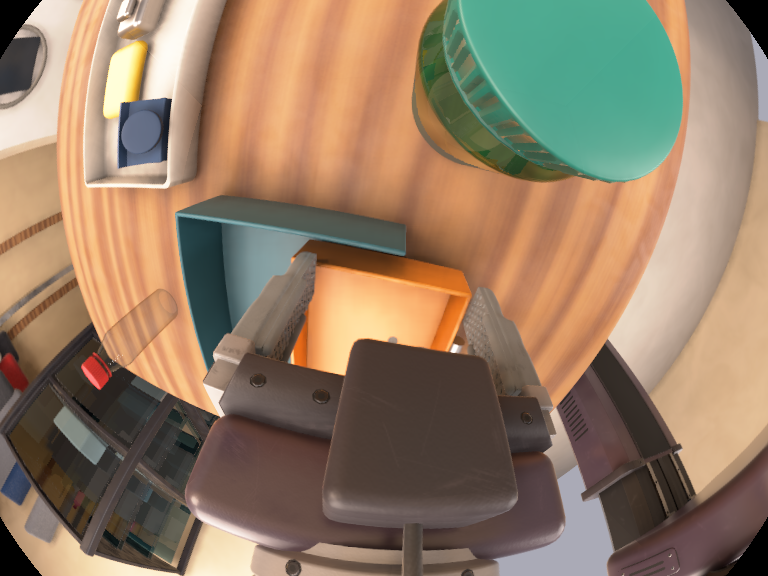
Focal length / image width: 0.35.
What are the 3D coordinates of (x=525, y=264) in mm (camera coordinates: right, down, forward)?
(111, -18, 191)

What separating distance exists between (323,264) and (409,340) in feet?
0.33

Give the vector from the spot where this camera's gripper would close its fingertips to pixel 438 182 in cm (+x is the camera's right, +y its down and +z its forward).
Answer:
(3.0, -7.2, 1.0)

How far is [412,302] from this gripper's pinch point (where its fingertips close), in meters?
0.04

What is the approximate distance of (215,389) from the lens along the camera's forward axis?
68 millimetres

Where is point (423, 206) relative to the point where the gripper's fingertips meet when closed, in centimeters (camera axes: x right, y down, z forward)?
(2.1, -5.7, 1.9)

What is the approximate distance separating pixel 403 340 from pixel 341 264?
0.296ft

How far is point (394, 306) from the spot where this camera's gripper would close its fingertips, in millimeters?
42

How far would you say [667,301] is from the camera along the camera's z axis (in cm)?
101.9

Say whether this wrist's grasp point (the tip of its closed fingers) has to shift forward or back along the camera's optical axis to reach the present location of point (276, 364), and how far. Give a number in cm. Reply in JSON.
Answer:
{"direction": "back", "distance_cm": 8.8}

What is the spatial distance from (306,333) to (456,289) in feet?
0.43

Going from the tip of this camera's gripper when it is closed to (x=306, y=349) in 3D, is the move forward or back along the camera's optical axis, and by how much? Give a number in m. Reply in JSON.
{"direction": "forward", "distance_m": 0.070}

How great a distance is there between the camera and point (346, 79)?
0.14 metres

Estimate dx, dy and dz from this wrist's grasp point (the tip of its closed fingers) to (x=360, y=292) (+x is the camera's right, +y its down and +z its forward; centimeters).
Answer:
(-2.3, 0.2, 3.7)

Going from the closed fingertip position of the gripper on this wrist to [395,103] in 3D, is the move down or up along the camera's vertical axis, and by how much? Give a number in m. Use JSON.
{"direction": "up", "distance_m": 0.119}

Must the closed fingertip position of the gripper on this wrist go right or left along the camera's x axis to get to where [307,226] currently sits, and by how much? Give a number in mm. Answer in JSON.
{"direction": "left", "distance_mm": 49}

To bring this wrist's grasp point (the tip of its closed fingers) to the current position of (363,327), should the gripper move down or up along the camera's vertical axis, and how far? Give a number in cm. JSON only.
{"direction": "down", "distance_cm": 3.0}

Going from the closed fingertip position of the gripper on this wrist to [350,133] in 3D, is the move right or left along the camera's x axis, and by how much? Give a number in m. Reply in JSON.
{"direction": "left", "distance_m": 0.028}

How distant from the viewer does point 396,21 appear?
0.375 ft

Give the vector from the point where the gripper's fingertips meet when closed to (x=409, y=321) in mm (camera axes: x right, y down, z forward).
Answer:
(13, 25, 46)
